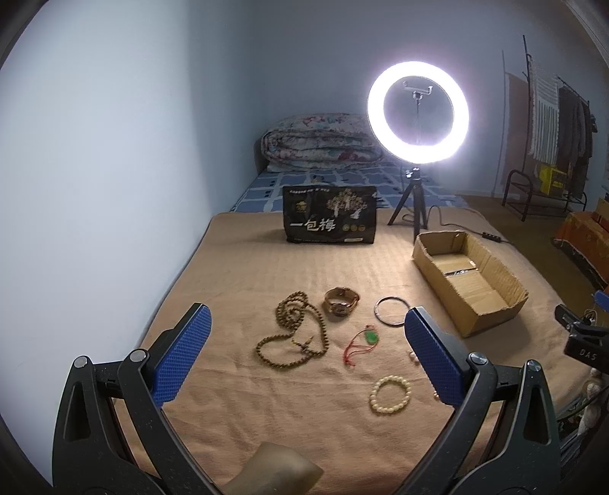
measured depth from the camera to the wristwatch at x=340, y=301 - 16.9 in
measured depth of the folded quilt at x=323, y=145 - 49.2 in
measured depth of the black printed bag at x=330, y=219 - 23.1 in
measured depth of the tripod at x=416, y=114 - 18.4 in
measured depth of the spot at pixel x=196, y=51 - 19.7 in
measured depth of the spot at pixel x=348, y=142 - 48.6 in
